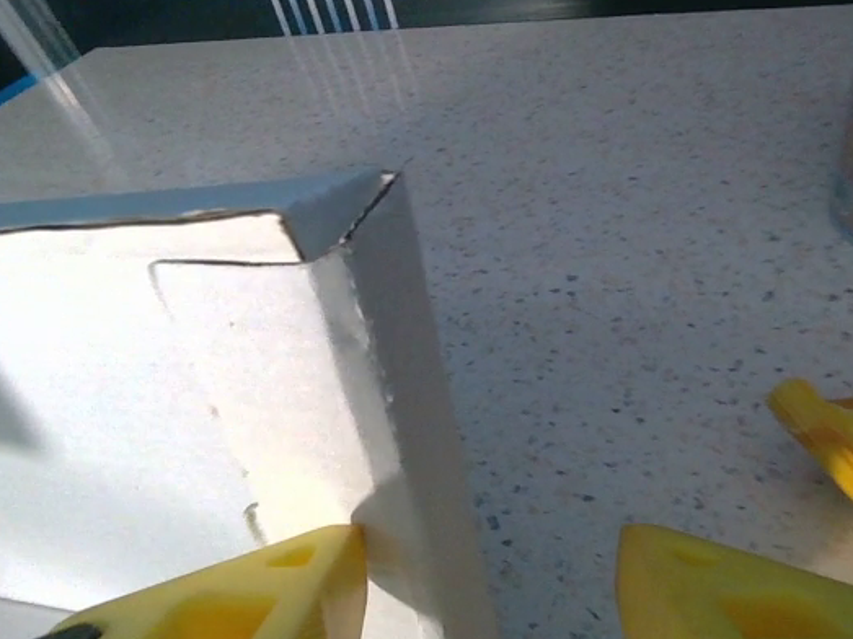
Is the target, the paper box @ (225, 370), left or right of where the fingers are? left
